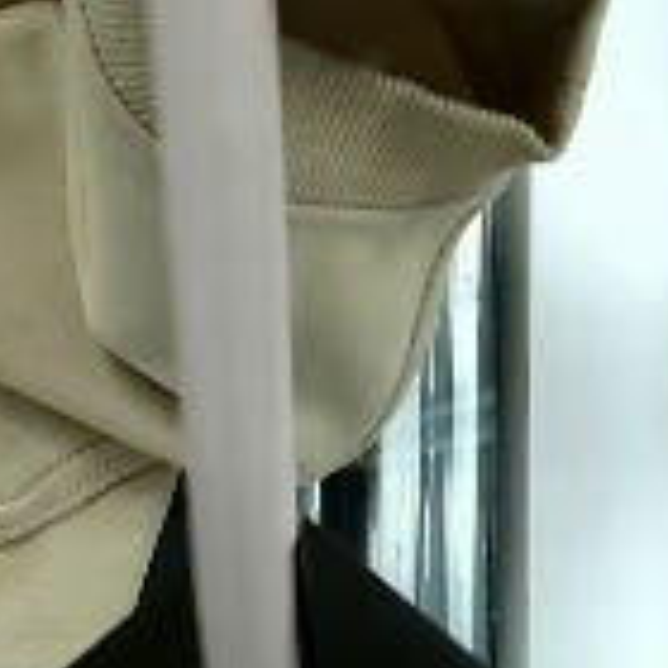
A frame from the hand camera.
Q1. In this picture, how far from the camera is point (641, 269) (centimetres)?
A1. 33.1 centimeters

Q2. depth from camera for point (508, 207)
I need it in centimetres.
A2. 32.3 centimeters

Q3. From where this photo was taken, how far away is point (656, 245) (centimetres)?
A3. 33.4 centimeters

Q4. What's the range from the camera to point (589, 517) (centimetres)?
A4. 31.0 centimeters

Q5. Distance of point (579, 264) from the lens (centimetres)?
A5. 32.6 centimeters

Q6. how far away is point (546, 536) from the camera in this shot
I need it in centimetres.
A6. 30.5 centimeters

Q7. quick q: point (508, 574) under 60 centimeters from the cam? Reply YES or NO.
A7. YES

